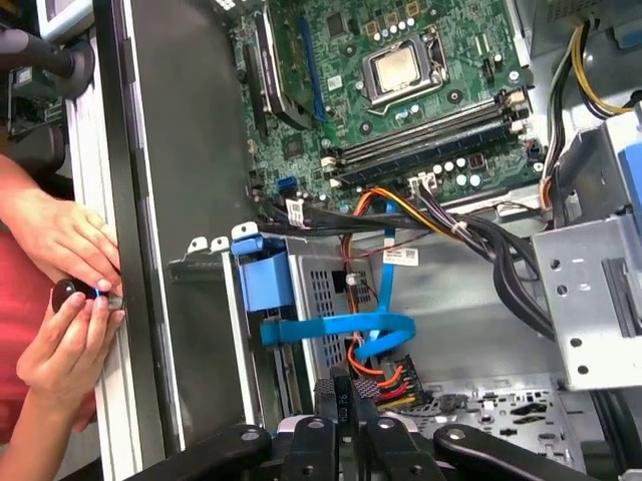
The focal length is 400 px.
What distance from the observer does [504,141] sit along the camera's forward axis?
0.297 m

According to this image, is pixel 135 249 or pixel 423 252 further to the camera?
pixel 423 252

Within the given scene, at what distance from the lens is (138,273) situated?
23.2 cm

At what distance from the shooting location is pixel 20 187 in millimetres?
535

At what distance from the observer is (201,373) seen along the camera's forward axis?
0.882 feet

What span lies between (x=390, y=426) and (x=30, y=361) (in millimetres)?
466

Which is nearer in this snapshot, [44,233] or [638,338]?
[638,338]

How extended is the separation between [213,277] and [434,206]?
0.568 feet

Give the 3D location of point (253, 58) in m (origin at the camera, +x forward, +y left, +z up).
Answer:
(0.394, 0.066, 0.187)

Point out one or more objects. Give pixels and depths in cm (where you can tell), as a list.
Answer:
- blue flat cable (341, 328)
- white tag (401, 258): 28.4 cm

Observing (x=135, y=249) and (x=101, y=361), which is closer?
(x=135, y=249)

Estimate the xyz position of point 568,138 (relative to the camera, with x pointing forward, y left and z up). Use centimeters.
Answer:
(28.4, -18.0, 7.8)

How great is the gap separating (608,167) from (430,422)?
18.8 centimetres

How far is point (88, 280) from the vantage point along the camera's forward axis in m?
0.452

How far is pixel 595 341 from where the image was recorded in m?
0.146

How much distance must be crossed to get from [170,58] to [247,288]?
0.197 meters

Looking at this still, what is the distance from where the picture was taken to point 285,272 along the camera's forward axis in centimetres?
22.0

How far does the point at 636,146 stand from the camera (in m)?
0.138
